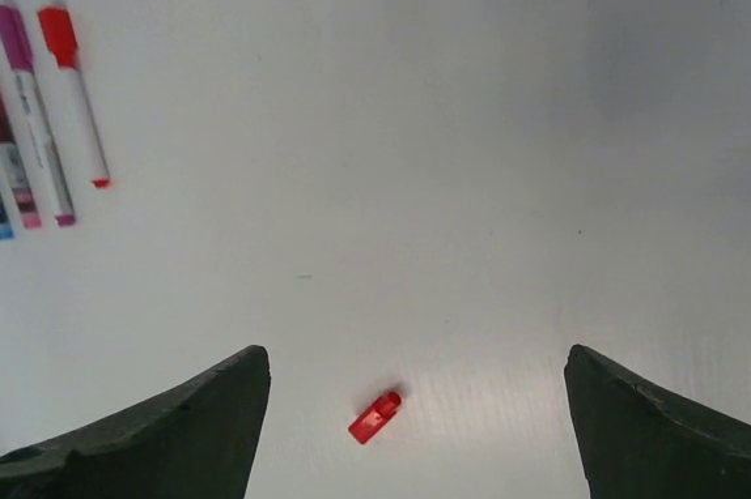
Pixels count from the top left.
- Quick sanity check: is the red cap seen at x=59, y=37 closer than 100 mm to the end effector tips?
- No.
